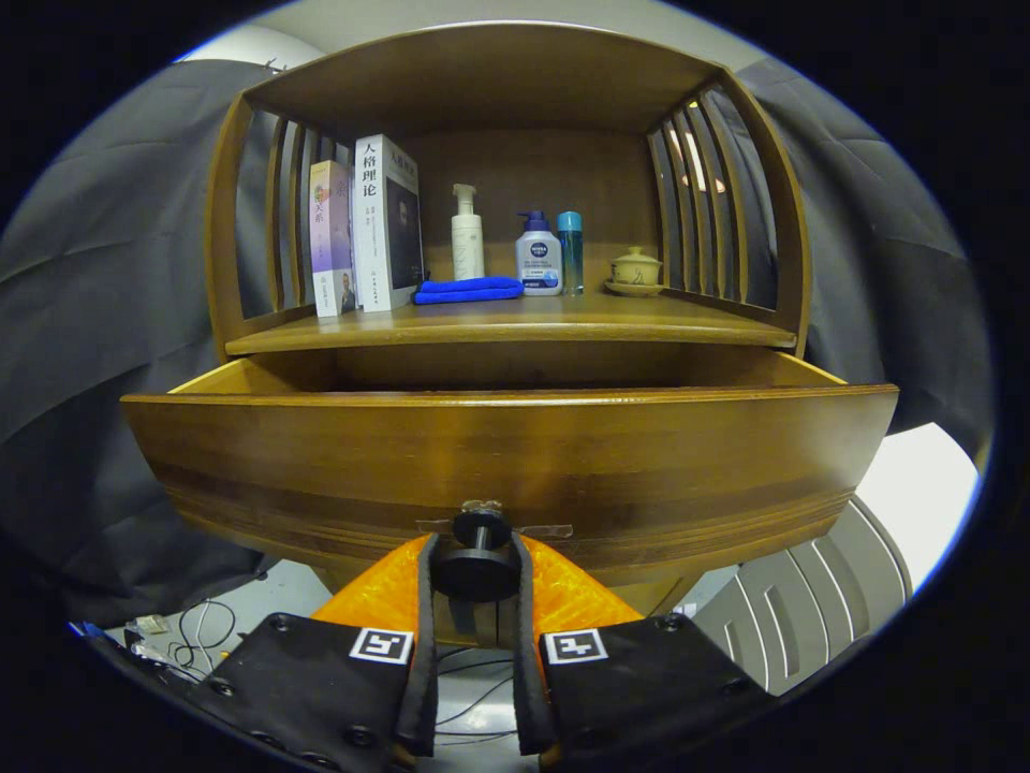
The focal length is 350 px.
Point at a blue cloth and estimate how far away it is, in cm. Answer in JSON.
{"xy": [490, 288], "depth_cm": 41.7}
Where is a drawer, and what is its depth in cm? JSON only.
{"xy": [672, 457], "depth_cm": 13.8}
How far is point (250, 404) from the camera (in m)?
0.14
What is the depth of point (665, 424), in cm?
13.2
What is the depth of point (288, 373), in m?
0.35
